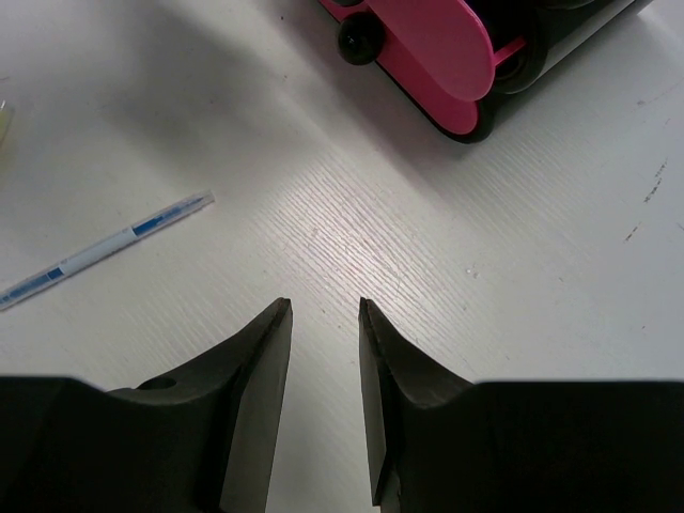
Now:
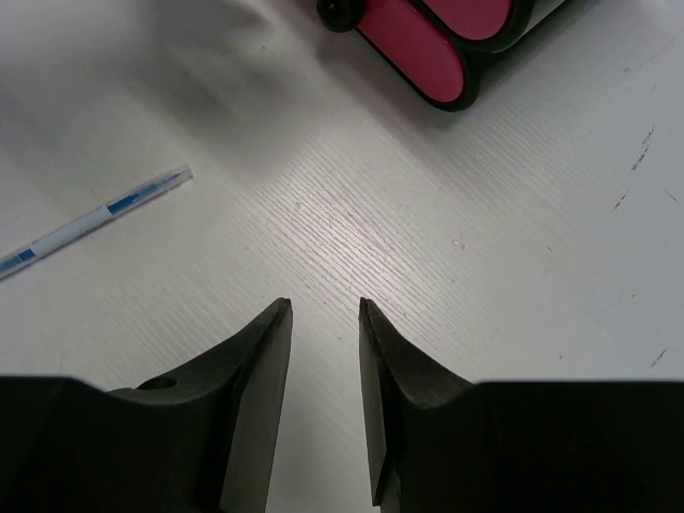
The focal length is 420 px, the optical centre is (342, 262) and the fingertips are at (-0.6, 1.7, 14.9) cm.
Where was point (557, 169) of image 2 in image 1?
[570, 200]
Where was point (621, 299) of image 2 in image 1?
[630, 331]
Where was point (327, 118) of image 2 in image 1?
[345, 145]
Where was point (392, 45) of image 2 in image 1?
[410, 78]
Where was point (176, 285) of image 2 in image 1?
[196, 306]
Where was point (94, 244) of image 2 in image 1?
[119, 264]
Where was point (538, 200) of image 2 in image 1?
[550, 231]
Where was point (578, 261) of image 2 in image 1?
[589, 292]
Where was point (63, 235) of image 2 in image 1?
[90, 255]
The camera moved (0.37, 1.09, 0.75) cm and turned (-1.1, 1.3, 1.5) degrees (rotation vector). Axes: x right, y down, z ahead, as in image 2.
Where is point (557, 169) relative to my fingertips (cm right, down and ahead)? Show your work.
In image 1: (570, 200)
Lens distortion: small
With the camera's turn undone = (570, 200) rotated by (1.1, -1.3, -1.5) degrees = (557, 187)
Shift in y = 187 - 169 = 18 px
Pixels from centre = 187 - 262 = -75 px
Depth = (focal length * move down - pixels from centre * move ahead) / shift = (420 * 1.09 - (-75) * 0.75) / 18 = (457.8 - (-56.25)) / 18 = 514.05 / 18 = 28.6 cm
Right of the camera ~ 14.8 cm
Down from the camera ~ -6.4 cm
From the fingertips = (right, down, depth) - fingertips = (14.8, -6.4, 28.6) - (-0.6, 1.7, 14.9) = (15.4, -8.1, 13.7) cm
Is that point where the fingertips would close? no
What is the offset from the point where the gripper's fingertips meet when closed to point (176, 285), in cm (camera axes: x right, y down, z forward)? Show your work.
In image 1: (196, 306)
Lens distortion: small
With the camera's turn undone = (196, 306) rotated by (1.1, -1.3, -1.5) degrees = (187, 302)
Shift in y = 302 - 285 = 17 px
Pixels from centre = 302 - 262 = 40 px
Depth = (focal length * move down - pixels from centre * move ahead) / shift = (420 * 1.09 - 40 * 0.75) / 17 = (457.8 - 30) / 17 = 427.8 / 17 = 25.2 cm
Right of the camera = (x - centre x) * depth / focal length = (176 - 342) * 25.2 / 420 = -10.0 cm
Down from the camera = (y - centre y) * depth / focal length = (285 - 262) * 25.2 / 420 = 1.4 cm
From the fingertips = (right, down, depth) - fingertips = (-10.0, 1.4, 25.2) - (-0.6, 1.7, 14.9) = (-9.4, -0.3, 10.3) cm
Is that point where the fingertips would close? no
